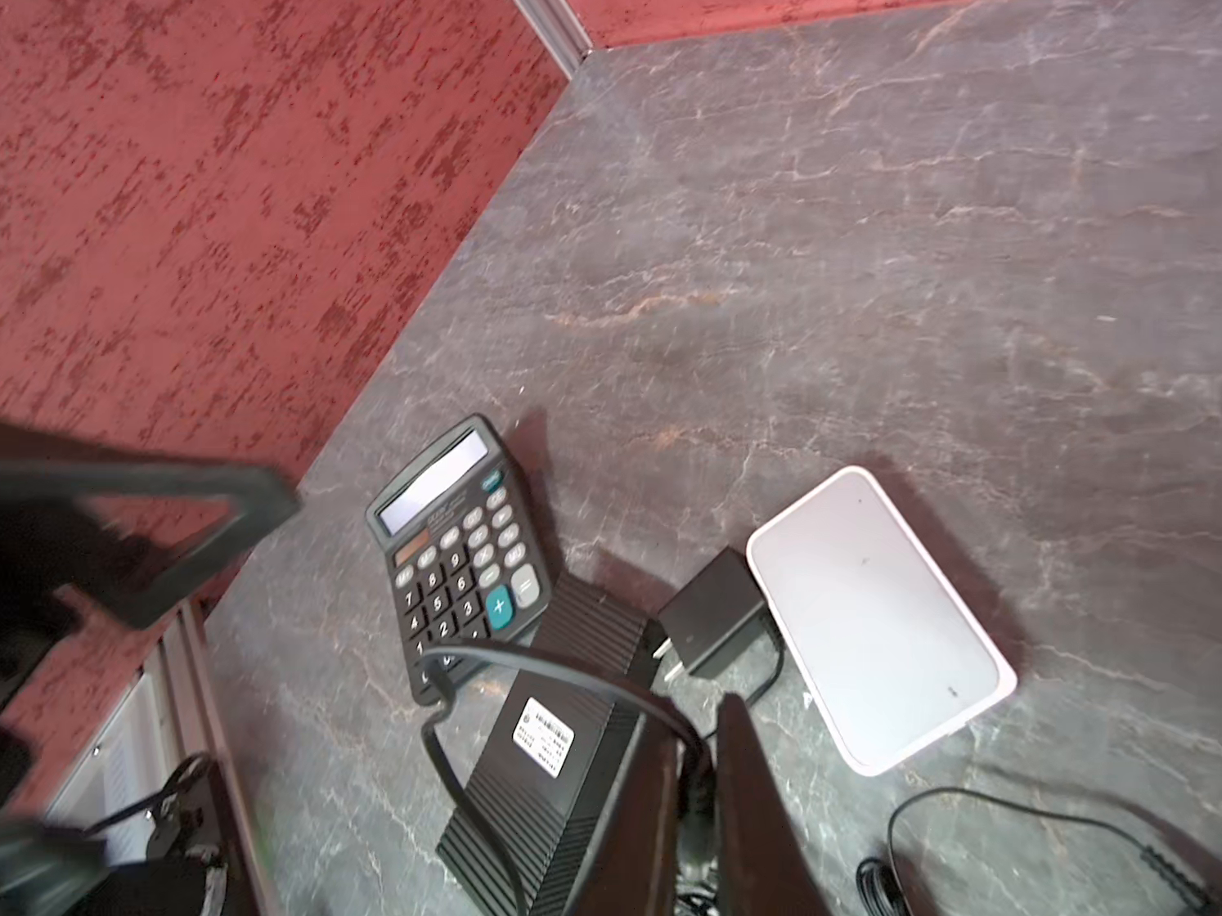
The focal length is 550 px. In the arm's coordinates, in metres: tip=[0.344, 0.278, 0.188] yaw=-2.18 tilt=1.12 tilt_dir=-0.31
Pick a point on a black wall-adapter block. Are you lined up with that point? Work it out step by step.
Black wall-adapter block: at (712, 613)
Spot straight below the gripper: (891, 760)
Gap right in the picture ≈ -0.070 m
Gap up in the picture ≈ 0.057 m
Picture right, in the arm's axes = (cos(yaw), sin(yaw)) = (cos(-2.18), sin(-2.18)) = (-0.572, -0.820)
Picture up, in the arm's axes = (-sin(yaw), cos(yaw)) = (0.820, -0.572)
Move = gap right × picture right + gap up × picture up = -0.070 × (-0.572, -0.820) + 0.057 × (0.820, -0.572) = (0.087, 0.025) m
New position = tip + move = (0.344, 0.278) + (0.087, 0.025) = (0.431, 0.303) m
Distance to move = √(0.087² + 0.025²) = 0.091 m
Lined up (within 0.02 m)? 0.091 ≥ 0.02, so no
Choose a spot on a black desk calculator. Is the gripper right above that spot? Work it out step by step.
Black desk calculator: at (459, 550)
Spot straight below the gripper: (891, 760)
Gap right in the picture ≈ -0.257 m
Gap up in the picture ≈ 0.118 m
Picture right, in the arm's axes = (cos(yaw), sin(yaw)) = (cos(-2.18), sin(-2.18)) = (-0.572, -0.820)
Picture up, in the arm's axes = (-sin(yaw), cos(yaw)) = (0.820, -0.572)
Move = gap right × picture right + gap up × picture up = -0.257 × (-0.572, -0.820) + 0.118 × (0.820, -0.572) = (0.244, 0.143) m
New position = tip + move = (0.344, 0.278) + (0.244, 0.143) = (0.588, 0.421) m
Distance to move = √(0.244² + 0.143²) = 0.283 m
Lined up (within 0.02 m)? 0.283 ≥ 0.02, so no
